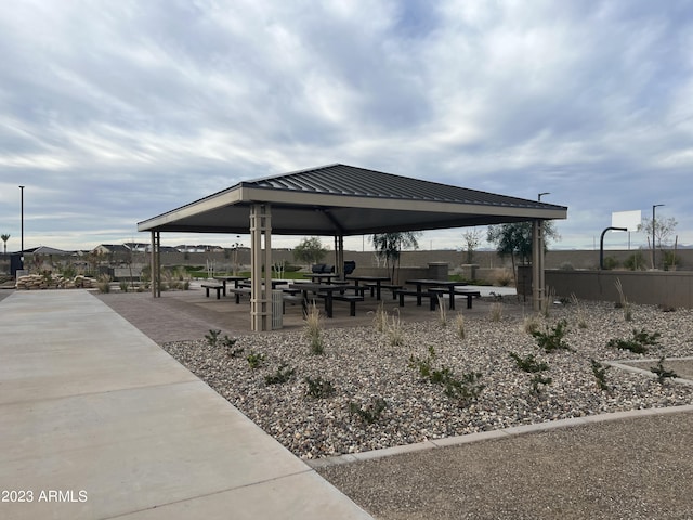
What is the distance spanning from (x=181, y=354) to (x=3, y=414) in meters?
2.88

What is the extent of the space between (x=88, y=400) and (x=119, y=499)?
242cm

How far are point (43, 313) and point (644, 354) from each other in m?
13.2

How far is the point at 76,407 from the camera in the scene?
15.9 ft

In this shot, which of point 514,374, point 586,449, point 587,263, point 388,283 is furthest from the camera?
point 587,263

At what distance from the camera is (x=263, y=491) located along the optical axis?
313 cm

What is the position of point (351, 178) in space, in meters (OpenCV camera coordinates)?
(0.12, -1.98, 12.51)

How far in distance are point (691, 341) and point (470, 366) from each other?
15.4 feet

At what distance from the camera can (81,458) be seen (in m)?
3.63

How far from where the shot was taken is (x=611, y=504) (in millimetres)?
2998

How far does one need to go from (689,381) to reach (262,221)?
7290mm

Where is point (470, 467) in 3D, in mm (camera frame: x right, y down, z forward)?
(850, 1421, 3535)

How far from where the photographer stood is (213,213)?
14.8m

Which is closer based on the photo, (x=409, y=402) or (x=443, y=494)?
(x=443, y=494)

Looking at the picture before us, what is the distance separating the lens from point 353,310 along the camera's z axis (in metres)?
12.0

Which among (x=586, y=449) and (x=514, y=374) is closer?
(x=586, y=449)

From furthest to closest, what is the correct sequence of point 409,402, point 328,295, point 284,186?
1. point 328,295
2. point 284,186
3. point 409,402

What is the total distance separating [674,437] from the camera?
13.5 feet

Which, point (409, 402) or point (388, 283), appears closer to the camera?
point (409, 402)

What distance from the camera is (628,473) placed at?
341cm

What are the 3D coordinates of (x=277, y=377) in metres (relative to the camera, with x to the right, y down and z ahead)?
(-0.76, 1.29, 5.68)

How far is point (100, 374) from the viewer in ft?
20.4

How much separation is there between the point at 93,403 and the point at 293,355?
2903mm
